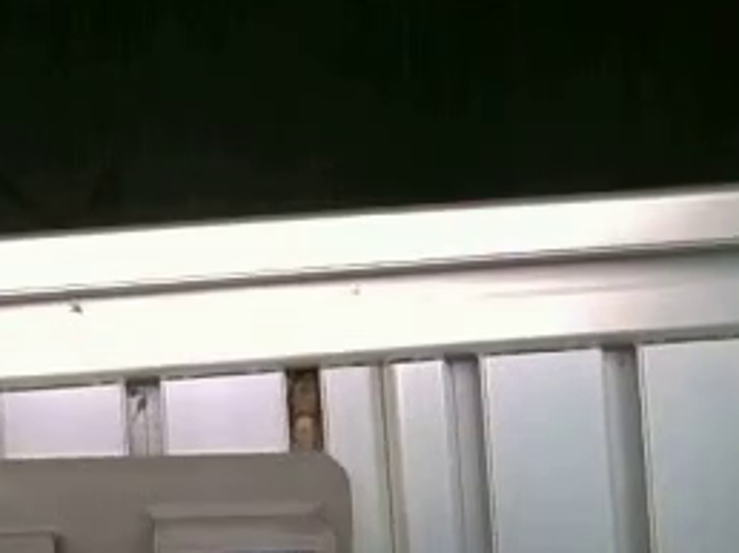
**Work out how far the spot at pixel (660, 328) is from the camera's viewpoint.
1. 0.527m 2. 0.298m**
2

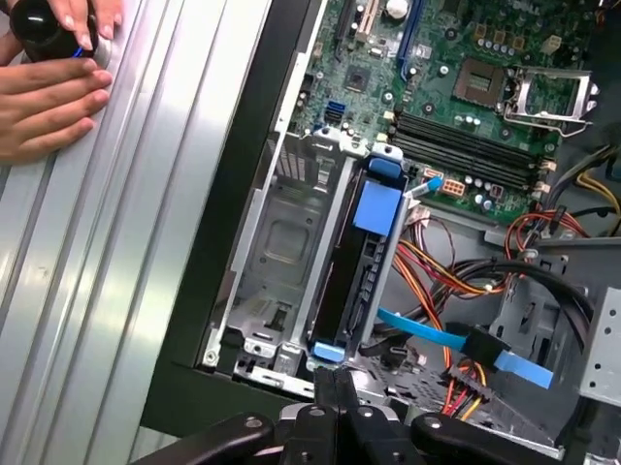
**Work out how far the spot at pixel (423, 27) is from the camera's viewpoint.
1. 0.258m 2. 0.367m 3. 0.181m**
2

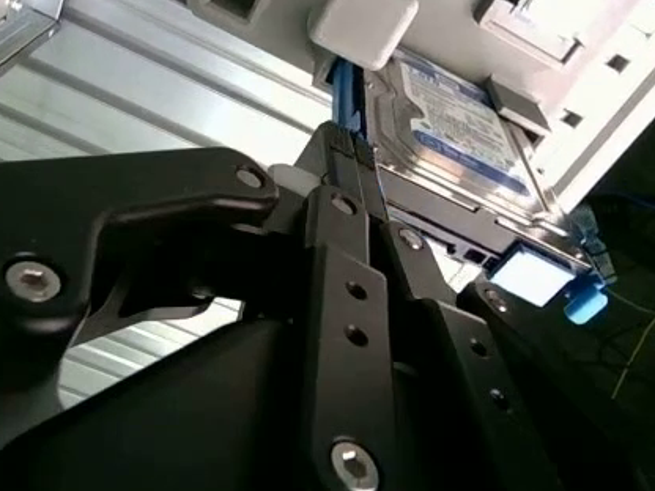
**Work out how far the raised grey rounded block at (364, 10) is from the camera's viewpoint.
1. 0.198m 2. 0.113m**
1

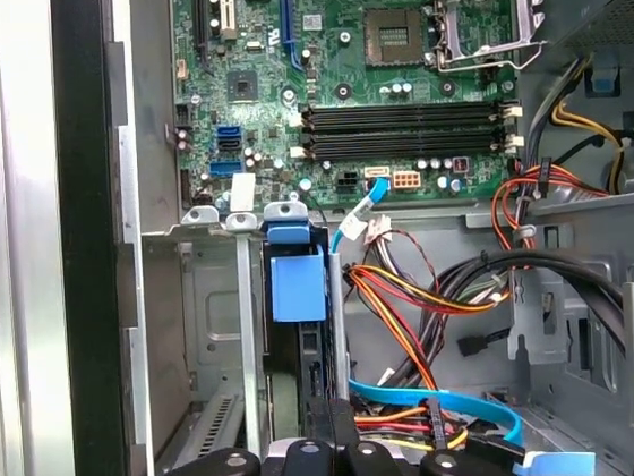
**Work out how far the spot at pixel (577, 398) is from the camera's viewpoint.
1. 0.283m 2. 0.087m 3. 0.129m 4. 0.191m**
1

